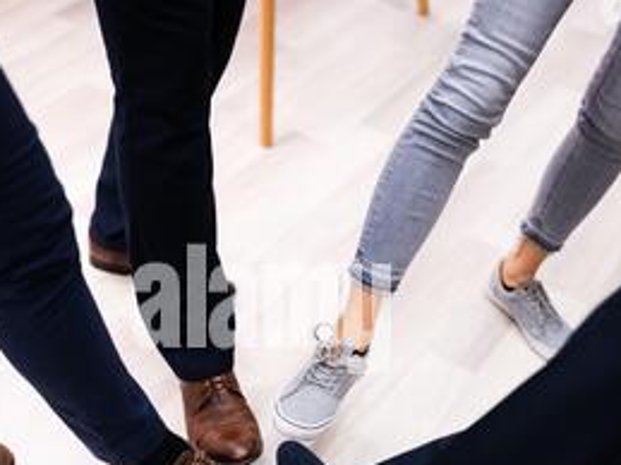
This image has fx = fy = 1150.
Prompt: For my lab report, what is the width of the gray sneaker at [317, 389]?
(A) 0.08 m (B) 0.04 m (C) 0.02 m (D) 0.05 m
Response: A

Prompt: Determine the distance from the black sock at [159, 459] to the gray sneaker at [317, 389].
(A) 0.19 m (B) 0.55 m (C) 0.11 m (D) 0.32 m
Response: D

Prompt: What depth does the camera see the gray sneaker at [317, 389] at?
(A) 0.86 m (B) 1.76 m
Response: B

